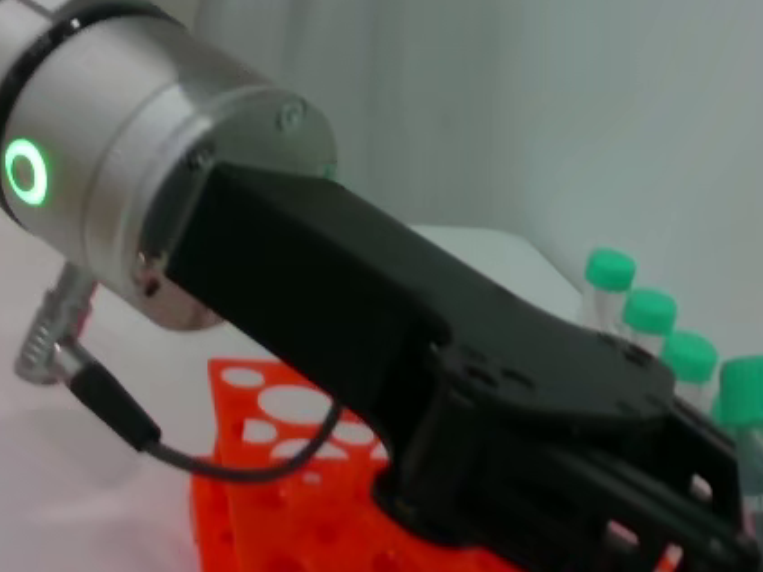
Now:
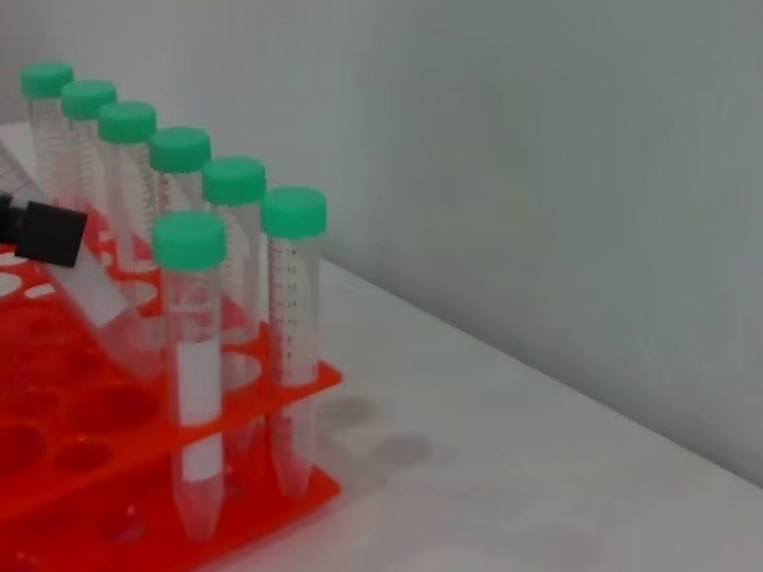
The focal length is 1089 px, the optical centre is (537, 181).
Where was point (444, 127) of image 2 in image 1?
out of view
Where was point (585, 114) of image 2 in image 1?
out of view
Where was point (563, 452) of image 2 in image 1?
out of view
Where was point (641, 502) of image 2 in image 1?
out of view
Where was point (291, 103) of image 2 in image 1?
out of view
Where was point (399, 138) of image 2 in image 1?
out of view
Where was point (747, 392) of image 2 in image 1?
out of view
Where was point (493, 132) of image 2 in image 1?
out of view
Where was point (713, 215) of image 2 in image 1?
out of view
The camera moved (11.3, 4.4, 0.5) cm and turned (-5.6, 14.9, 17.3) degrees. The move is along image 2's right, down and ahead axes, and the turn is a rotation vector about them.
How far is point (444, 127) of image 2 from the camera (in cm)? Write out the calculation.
In image 1: out of view, so can't triangulate
Depth by eye: about 51.8 cm
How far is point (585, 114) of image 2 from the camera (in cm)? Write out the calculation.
In image 1: out of view, so can't triangulate
Depth by eye: about 45.8 cm
